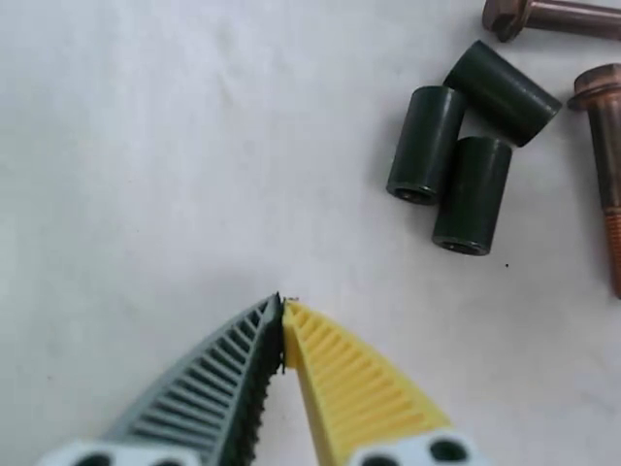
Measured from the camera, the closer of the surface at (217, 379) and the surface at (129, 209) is the surface at (217, 379).
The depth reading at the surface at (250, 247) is 167 mm.
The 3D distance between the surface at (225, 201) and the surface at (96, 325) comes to 68 mm.
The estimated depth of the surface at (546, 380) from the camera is 151 mm.
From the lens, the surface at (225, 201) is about 169 mm away.
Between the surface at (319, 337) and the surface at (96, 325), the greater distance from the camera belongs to the surface at (96, 325).
